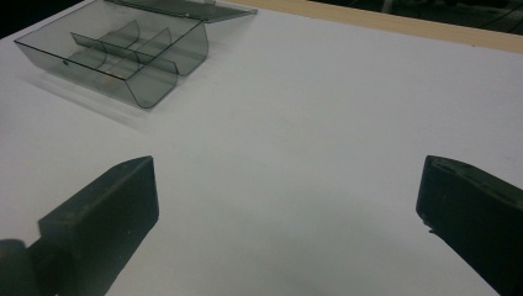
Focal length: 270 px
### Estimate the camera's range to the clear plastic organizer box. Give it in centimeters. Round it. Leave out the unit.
31

